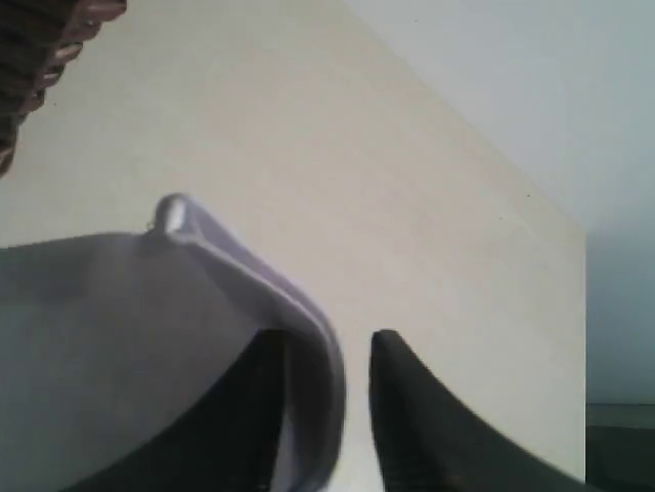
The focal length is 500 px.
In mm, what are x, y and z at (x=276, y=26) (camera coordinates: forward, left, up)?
(335, 32, 131)

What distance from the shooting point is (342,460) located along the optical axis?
0.909ft

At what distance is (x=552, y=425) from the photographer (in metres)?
0.41

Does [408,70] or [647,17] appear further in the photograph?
[408,70]

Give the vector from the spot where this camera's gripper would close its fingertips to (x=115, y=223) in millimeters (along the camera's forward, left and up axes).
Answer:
(112, 96, 33)

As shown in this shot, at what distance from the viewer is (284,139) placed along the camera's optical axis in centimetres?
31.1

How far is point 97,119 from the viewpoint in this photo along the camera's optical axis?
240 millimetres

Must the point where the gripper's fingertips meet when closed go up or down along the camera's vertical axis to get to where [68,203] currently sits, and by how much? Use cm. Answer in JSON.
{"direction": "up", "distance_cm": 4.1}

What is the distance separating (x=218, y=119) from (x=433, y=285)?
19.1 cm

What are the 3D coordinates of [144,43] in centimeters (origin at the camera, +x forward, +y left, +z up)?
(26.8, 9.5, 9.6)

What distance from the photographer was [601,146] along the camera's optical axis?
0.43 metres

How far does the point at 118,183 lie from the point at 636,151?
1.311 ft

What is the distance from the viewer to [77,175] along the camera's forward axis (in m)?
0.23

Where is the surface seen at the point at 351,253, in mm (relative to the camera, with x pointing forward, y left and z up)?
(322, -16, -18)

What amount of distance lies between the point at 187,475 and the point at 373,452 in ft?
0.83

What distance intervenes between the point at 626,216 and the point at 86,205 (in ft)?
1.51

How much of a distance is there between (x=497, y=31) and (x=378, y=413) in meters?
0.34

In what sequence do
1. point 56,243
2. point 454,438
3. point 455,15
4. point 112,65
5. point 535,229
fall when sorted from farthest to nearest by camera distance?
point 535,229
point 455,15
point 112,65
point 56,243
point 454,438

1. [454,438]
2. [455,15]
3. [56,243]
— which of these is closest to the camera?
[454,438]

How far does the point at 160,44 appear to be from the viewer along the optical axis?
274mm

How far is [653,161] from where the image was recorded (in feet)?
1.39

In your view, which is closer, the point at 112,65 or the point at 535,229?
the point at 112,65

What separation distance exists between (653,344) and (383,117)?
19.27 inches

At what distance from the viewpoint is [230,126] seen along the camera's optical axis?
11.37 inches

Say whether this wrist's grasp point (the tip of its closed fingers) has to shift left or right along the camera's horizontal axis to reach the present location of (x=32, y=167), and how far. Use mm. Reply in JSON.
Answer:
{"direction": "left", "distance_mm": 124}

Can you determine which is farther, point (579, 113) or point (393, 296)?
point (579, 113)

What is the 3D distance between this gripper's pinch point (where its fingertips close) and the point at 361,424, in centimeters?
19.1
